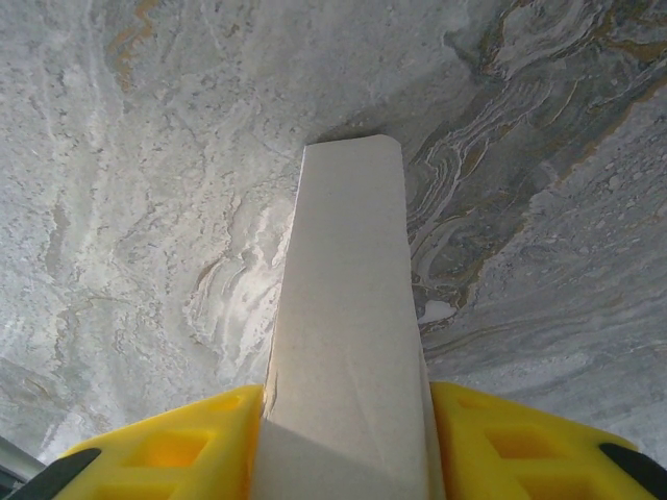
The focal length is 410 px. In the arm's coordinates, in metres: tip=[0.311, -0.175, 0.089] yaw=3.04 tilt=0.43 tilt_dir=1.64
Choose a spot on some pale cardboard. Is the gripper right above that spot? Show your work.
Pale cardboard: at (350, 333)
Where the gripper would land: (327, 184)
Error right in the picture: about 0.001 m
Error up in the picture: about 0.017 m, after correcting for the viewing angle (in raw pixels, the point is below the landing spot)
Picture right, in the arm's axes = (cos(yaw), sin(yaw)) = (cos(3.04), sin(3.04)) = (-0.995, 0.101)
Picture up, in the arm's axes = (-sin(yaw), cos(yaw)) = (-0.101, -0.995)
Move = error right * picture right + error up * picture up = 0.001 * (-0.995, 0.101) + 0.017 * (-0.101, -0.995) = (-0.003, -0.017) m
New position = tip + move = (0.311, -0.175) + (-0.003, -0.017) = (0.308, -0.192) m
Length of the move = sqrt((-0.003)^2 + (-0.017)^2) = 0.017 m
Lined up (within 0.02 m)? 0.017 < 0.02, so yes
